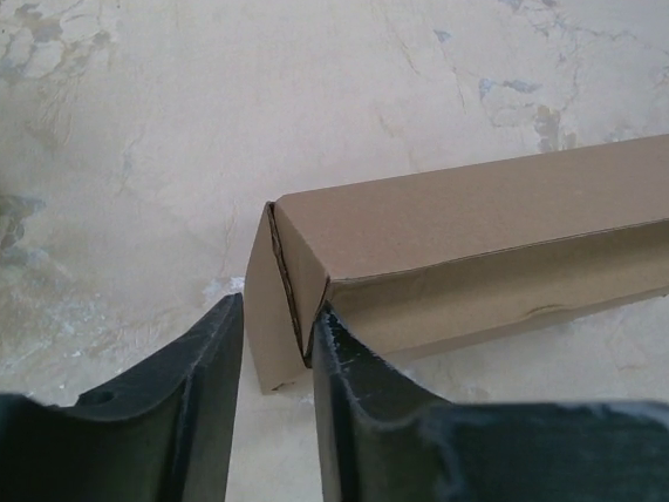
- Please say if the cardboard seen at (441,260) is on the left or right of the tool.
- Going by the photo, right.
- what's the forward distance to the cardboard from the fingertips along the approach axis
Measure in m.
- 0.007 metres in the pointing direction.
